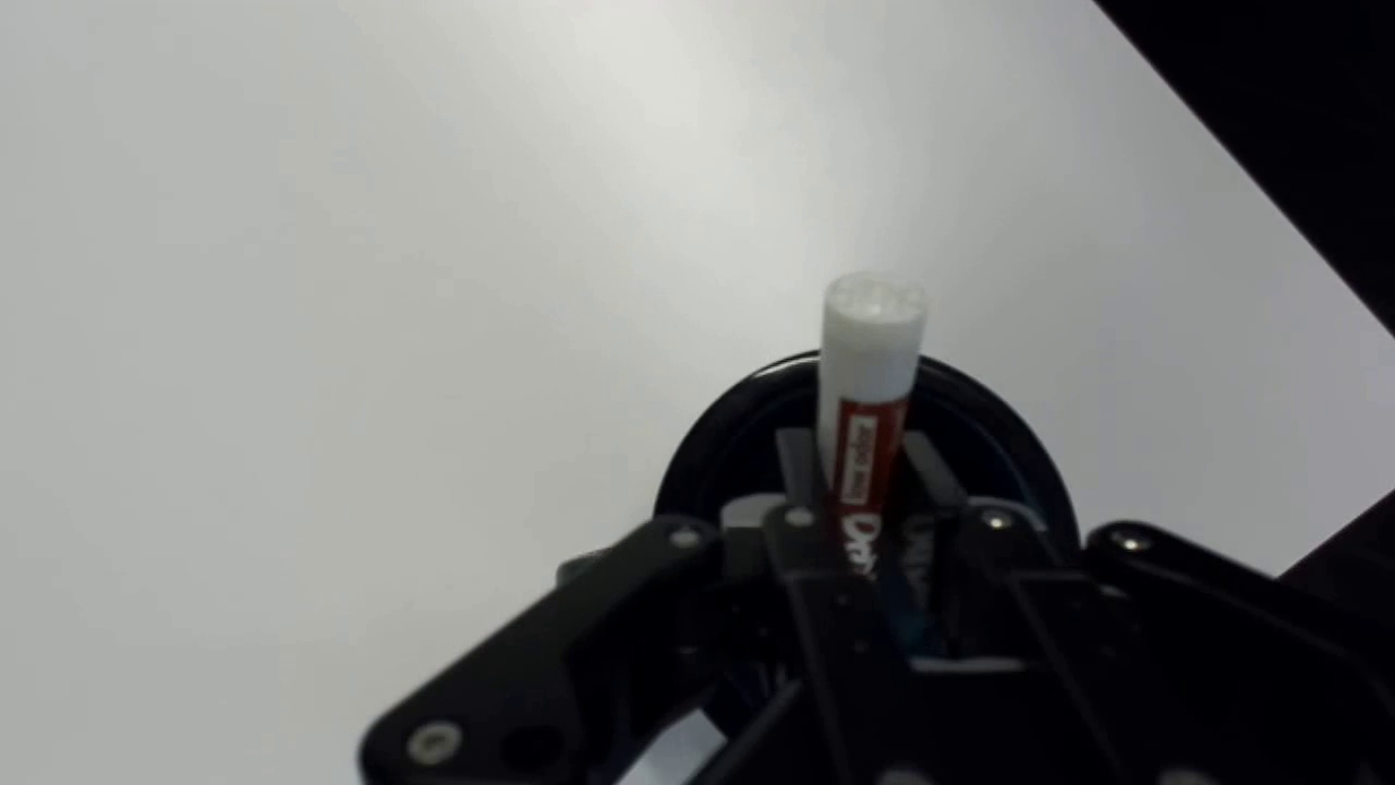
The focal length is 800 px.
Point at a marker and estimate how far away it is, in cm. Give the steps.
Position in the image: (874, 303)
Edge pixels: (818, 416), (901, 430)
Size in pixels = √((901 − 818)² + (430 − 416)²) = 84 px
True size ≈ 1.6 cm
Depth = focal length × true size ÷ size in pixels = 800 × 1.6 ÷ 84 = 15.2 cm
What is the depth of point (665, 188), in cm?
29.8
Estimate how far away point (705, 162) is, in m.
0.299
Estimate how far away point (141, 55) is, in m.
0.314
